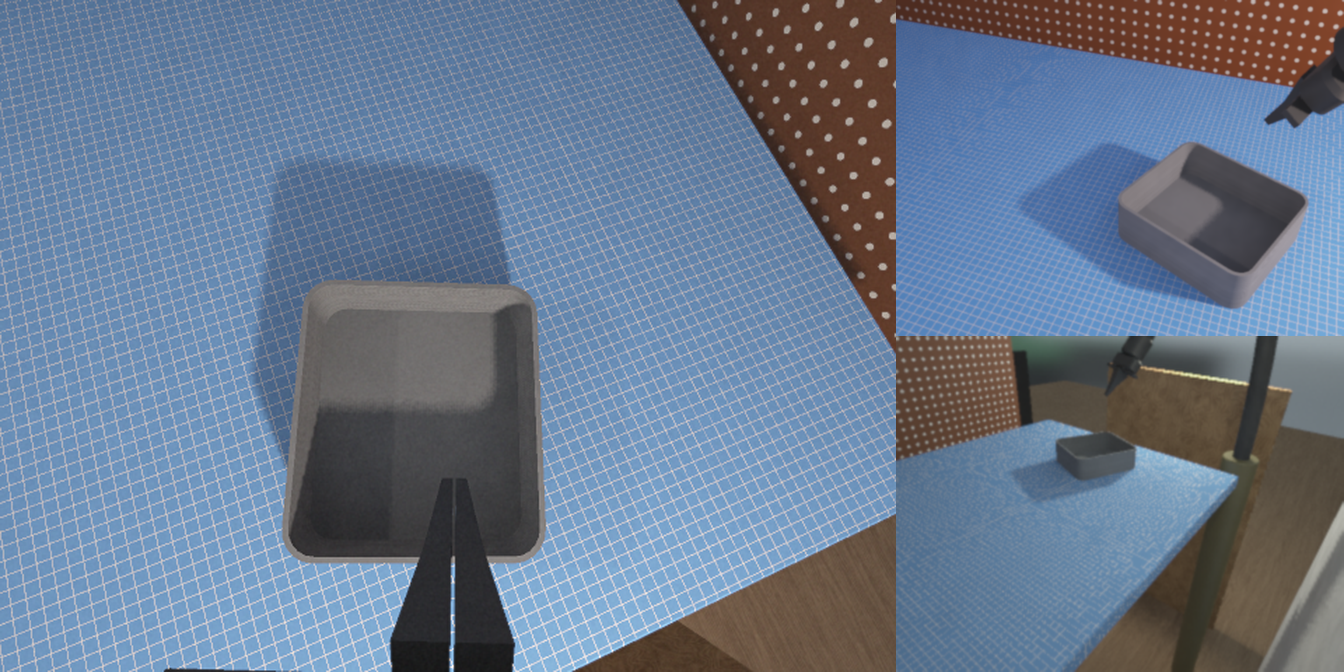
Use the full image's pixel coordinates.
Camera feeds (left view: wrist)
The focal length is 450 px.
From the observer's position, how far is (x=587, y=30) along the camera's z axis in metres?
0.390

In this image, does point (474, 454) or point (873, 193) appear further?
point (873, 193)

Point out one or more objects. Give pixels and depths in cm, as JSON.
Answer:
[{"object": "bin", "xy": [413, 421], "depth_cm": 29.8}]

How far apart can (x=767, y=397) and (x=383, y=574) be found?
11.29 inches

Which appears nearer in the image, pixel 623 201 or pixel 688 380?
pixel 688 380

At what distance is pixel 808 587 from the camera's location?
115.9cm

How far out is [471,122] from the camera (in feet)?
1.184

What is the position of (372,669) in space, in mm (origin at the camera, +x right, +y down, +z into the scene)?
(-45, 196, 264)

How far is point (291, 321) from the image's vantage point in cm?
31.3

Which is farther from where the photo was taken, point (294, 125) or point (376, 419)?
point (294, 125)

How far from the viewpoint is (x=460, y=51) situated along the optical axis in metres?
0.378

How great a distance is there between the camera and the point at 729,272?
13.39 inches

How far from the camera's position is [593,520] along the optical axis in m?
0.291

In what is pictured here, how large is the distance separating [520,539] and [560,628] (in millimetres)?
65

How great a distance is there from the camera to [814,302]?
33.8 centimetres

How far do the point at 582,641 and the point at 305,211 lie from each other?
0.341m

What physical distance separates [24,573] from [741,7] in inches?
32.55

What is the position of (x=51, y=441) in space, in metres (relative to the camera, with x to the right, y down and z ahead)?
(-0.252, 0.067, 0.285)
